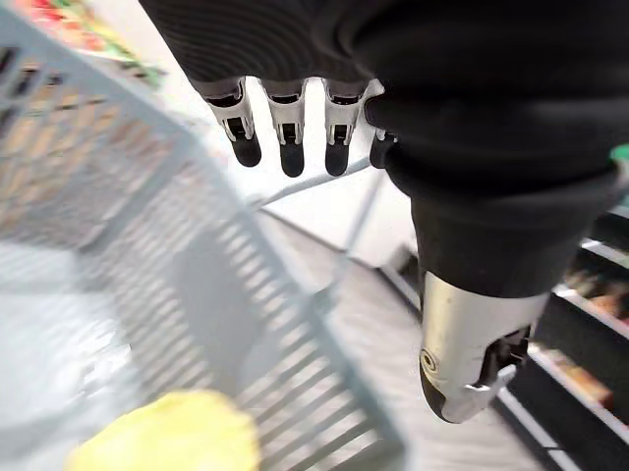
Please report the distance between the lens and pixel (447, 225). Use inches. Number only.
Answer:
2.9
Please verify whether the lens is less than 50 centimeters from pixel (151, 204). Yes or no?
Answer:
yes
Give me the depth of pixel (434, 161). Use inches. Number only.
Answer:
2.5
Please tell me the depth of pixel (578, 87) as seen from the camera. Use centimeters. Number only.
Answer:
4.4
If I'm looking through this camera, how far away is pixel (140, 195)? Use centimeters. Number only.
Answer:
30.6
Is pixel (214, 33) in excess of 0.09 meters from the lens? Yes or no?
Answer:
no
